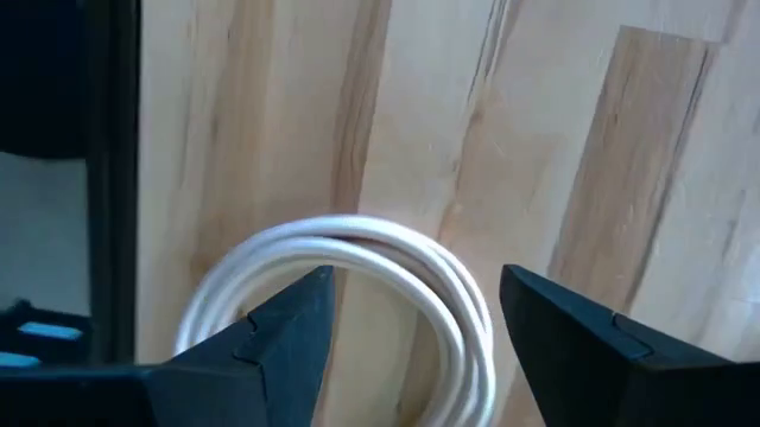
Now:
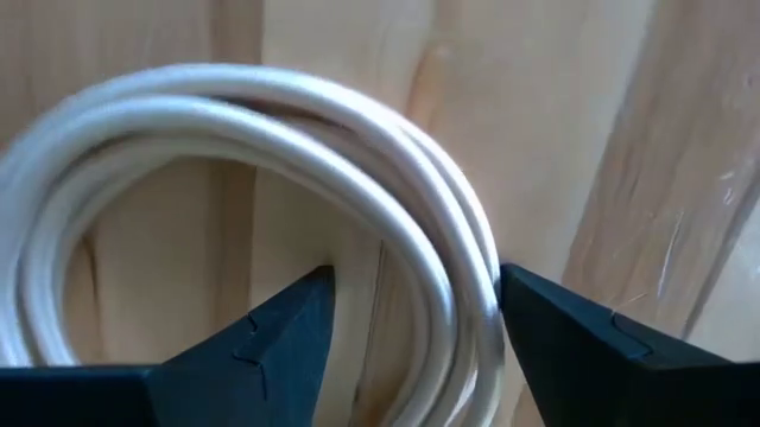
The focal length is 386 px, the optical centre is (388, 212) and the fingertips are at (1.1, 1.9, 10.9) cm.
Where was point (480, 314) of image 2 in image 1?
[479, 355]
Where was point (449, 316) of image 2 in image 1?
[461, 351]
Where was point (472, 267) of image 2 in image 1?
[473, 324]
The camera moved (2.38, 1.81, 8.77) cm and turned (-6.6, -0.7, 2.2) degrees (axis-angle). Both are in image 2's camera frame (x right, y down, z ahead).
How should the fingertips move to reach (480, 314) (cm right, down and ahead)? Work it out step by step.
In image 1: (479, 355)
Lens distortion: small
Without the rotation = (479, 355) rotated by (6.6, 0.7, -2.2) degrees = (485, 303)
Shift in y = 303 - 314 = -11 px
Pixels from centre = 303 - 212 = 91 px
Depth = (focal length * move down - pixels from centre * move ahead) / shift = (386 * 1.81 - 91 * 8.77) / (-11) = (698.66 - 798.07) / (-11) = -99.41 / (-11) = 9.0 cm
Right of the camera = (x - centre x) * depth / focal length = (480 - 388) * 9.0 / 386 = 2.1 cm
Down from the camera = (y - centre y) * depth / focal length = (314 - 212) * 9.0 / 386 = 2.4 cm
Offset = (right, down, depth) - fingertips = (2.1, 2.4, 9.0) - (1.1, 1.9, 10.9) = (1.0, 0.5, -1.9) cm
Between the fingers? yes
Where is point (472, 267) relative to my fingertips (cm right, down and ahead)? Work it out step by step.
In image 1: (473, 324)
Lens distortion: small
Without the rotation = (473, 324) rotated by (6.6, 0.7, -2.2) degrees = (479, 274)
Shift in x = 479 - 472 = 7 px, too small to triangulate
Depth by eye: about 9.2 cm
Right of the camera = (x - centre x) * depth / focal length = (472 - 388) * 9.2 / 386 = 2.0 cm
Down from the camera = (y - centre y) * depth / focal length = (267 - 212) * 9.2 / 386 = 1.3 cm
Offset = (right, down, depth) - fingertips = (2.0, 1.3, 9.2) - (1.1, 1.9, 10.9) = (0.9, -0.6, -1.7) cm
Between the fingers? maybe
